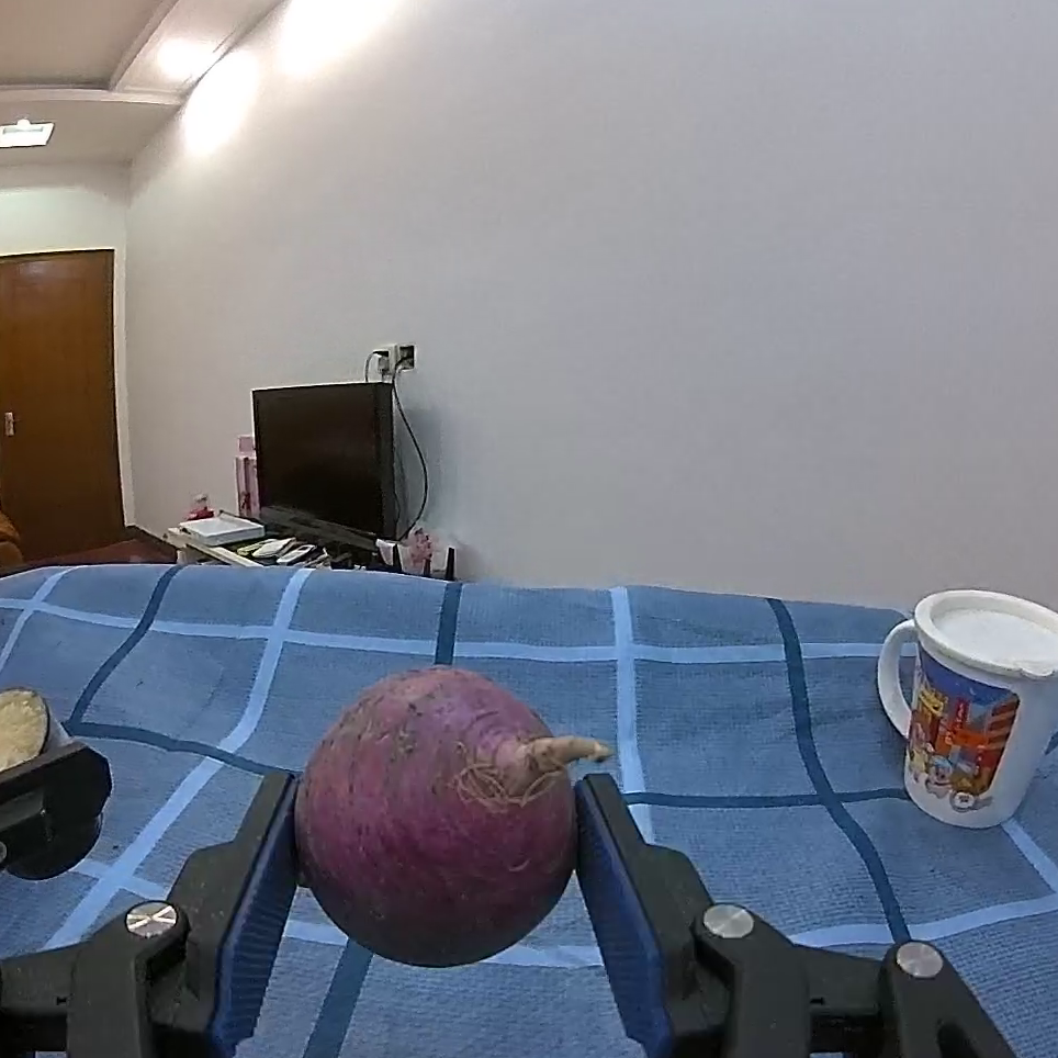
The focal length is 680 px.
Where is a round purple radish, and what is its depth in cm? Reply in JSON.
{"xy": [440, 832], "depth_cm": 9.1}
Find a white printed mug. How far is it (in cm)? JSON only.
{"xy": [981, 711], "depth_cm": 22.5}
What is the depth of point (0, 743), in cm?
13.3
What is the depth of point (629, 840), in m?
0.094
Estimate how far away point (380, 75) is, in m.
1.627
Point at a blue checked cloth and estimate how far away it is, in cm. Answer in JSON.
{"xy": [756, 717], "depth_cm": 34.1}
